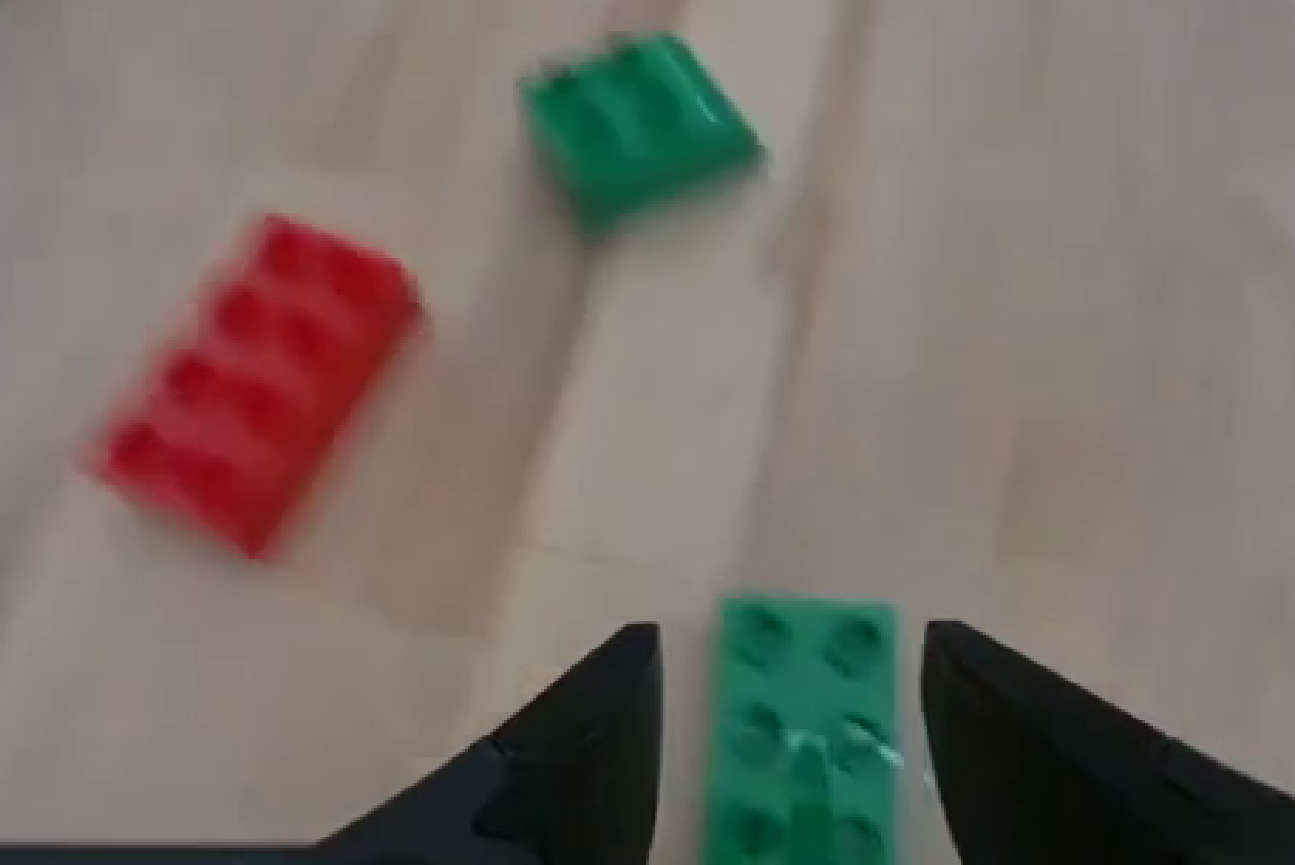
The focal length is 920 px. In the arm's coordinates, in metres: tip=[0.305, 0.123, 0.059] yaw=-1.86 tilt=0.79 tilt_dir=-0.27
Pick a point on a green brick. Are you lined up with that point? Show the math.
Green brick: at (800, 832)
Where the gripper would land, going straight down: (779, 699)
Gap right in the picture ≈ 0.001 m
Gap up in the picture ≈ -0.017 m
Picture right, in the arm's axes = (cos(yaw), sin(yaw)) = (cos(-1.86), sin(-1.86)) = (-0.285, -0.958)
Picture up, in the arm's axes = (-sin(yaw), cos(yaw)) = (0.958, -0.285)
Move = gap right × picture right + gap up × picture up = 0.001 × (-0.285, -0.958) + (-0.017) × (0.958, -0.285) = (-0.017, 0.004) m
New position = tip + move = (0.305, 0.123) + (-0.017, 0.004) = (0.288, 0.127) m
Distance to move = √((-0.017)² + 0.004²) = 0.017 m
Lined up (within 0.02 m)? 0.017 < 0.02, so yes
